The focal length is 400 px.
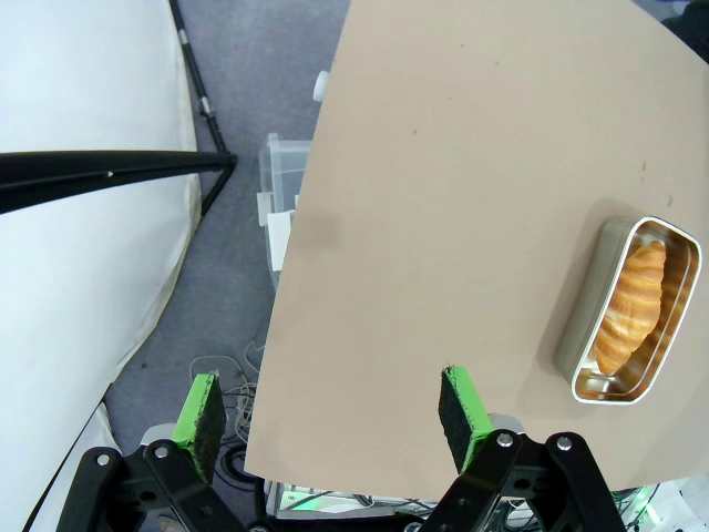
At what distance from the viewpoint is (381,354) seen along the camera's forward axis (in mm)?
362

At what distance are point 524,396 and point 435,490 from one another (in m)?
0.15

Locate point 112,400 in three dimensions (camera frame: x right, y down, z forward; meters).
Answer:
(-0.876, 0.473, 1.283)

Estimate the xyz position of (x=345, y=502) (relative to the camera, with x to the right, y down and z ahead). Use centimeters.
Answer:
(-0.1, 34.0, 53.5)

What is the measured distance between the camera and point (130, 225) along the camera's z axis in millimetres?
761

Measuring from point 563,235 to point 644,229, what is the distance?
0.331 ft

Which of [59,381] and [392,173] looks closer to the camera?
[392,173]

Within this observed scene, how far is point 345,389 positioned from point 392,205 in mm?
177

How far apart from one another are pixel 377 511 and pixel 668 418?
0.46 meters

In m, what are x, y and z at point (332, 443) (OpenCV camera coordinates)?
(-0.013, 0.175, 0.390)

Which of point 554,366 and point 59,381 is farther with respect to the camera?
point 59,381

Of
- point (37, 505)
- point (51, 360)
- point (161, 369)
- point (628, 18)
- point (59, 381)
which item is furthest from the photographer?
point (161, 369)

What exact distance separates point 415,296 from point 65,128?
597 millimetres

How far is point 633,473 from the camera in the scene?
445 millimetres

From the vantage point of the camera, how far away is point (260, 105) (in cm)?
103.3

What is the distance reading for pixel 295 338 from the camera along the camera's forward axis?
1.161ft

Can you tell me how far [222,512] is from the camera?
2.87 inches

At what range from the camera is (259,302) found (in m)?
1.19

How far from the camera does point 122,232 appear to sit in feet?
2.42

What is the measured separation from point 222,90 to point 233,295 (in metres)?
0.60

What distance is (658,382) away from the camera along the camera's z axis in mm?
396

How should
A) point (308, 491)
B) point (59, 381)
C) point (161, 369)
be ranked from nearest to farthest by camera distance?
point (308, 491) → point (59, 381) → point (161, 369)

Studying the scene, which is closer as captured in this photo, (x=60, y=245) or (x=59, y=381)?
(x=60, y=245)
